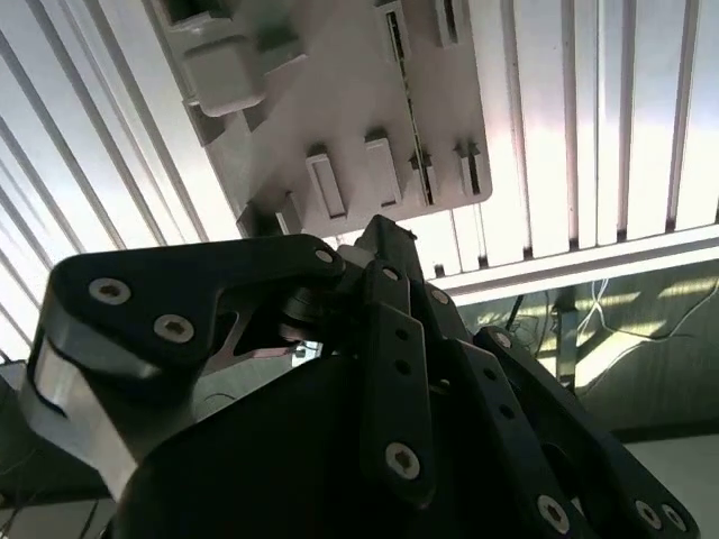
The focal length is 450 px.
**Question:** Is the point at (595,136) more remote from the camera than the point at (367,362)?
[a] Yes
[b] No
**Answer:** [a]

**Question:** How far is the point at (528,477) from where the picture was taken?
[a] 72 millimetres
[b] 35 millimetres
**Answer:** [a]

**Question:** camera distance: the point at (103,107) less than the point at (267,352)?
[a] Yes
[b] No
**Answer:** [b]

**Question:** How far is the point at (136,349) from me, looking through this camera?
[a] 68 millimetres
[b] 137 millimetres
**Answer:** [a]

